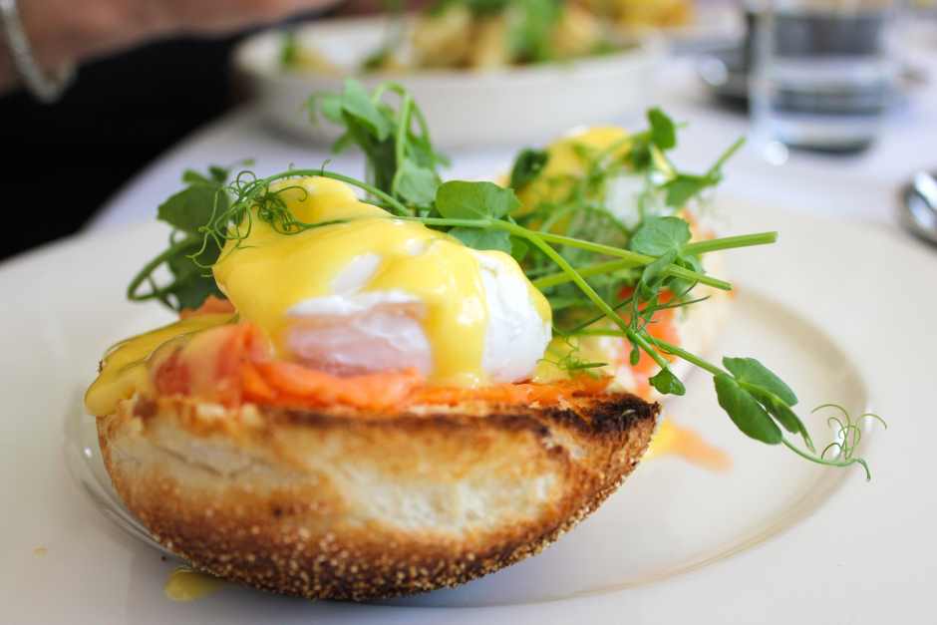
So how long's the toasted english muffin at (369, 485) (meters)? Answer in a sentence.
My estimate is 0.093 m.
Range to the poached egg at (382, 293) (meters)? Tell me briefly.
0.261 m from the camera.
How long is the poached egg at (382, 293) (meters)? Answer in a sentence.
It's 0.063 m long.
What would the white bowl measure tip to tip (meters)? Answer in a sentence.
That's around 0.168 m.
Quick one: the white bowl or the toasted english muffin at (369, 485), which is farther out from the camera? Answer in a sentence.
The white bowl is farther.
